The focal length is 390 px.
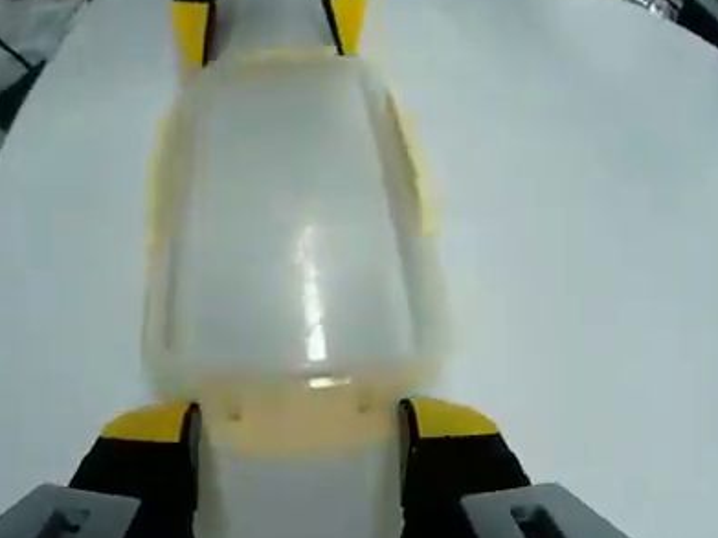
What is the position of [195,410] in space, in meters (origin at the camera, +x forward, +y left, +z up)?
(0.100, 0.045, -0.042)

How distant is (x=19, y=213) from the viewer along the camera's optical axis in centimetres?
14.2

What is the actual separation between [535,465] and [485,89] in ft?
0.689

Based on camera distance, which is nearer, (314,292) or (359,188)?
(314,292)

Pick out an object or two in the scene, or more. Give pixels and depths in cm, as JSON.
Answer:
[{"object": "yellow latch", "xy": [300, 414], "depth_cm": 12.0}]

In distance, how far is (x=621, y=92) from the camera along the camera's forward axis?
0.255 meters

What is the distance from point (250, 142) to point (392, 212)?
0.252 ft

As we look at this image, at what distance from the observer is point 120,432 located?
0.080 metres

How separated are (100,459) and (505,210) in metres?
0.186

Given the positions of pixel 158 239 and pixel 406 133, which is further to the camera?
pixel 406 133

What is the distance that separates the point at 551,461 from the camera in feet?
0.430

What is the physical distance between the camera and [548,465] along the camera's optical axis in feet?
0.428

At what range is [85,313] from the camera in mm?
130

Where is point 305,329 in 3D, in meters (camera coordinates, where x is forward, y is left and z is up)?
(0.142, 0.019, -0.023)

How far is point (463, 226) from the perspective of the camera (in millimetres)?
172

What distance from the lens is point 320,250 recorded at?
0.157 metres

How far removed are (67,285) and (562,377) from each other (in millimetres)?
215

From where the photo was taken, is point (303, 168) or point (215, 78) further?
point (215, 78)
